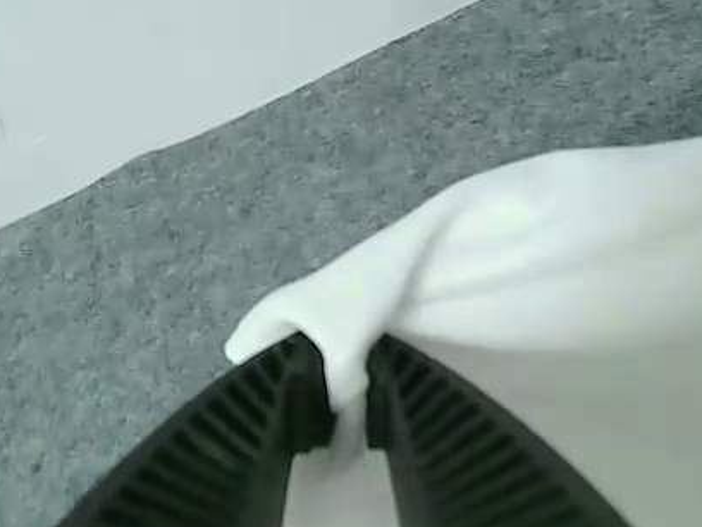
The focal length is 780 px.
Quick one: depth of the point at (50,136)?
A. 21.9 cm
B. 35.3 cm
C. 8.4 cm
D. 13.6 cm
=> B
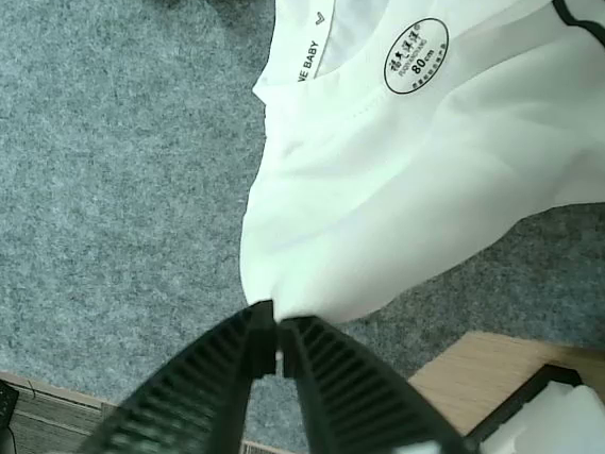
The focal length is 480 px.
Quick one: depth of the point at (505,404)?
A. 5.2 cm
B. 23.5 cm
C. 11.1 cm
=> B
